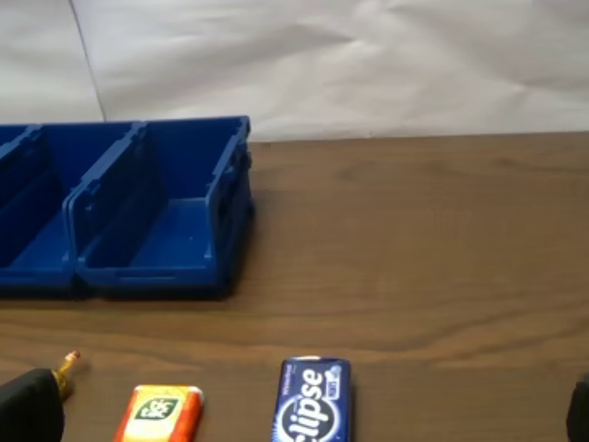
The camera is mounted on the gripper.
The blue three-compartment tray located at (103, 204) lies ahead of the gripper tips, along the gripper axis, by 0.27 meters.
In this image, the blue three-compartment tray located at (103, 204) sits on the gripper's left.
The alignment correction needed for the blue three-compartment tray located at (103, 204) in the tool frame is 0.16 meters left and 0.11 meters down.
